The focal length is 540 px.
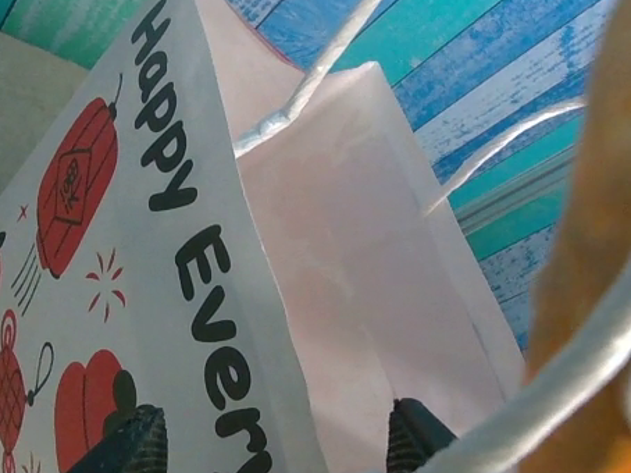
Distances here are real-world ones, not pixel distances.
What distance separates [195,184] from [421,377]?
0.127 metres

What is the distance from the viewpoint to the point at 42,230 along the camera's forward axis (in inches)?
7.24

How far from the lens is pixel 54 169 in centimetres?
18.0

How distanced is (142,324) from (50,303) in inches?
2.20

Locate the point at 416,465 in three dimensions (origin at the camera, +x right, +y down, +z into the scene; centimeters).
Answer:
(1.5, 3.4, 8.1)

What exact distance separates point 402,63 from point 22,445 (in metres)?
0.543

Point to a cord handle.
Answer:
(606,366)

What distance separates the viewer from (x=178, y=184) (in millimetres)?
134

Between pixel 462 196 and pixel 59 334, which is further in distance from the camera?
pixel 462 196

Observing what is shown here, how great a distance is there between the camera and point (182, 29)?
0.458 feet

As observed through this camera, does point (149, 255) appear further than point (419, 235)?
No

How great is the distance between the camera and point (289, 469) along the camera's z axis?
106mm

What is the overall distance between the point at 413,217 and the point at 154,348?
118mm

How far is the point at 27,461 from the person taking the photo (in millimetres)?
179

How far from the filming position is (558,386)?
7.2cm

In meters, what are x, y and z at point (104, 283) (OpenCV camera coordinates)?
(-0.062, 0.014, 0.155)

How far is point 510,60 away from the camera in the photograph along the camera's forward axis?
2.142ft

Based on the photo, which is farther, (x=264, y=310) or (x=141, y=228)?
(x=141, y=228)
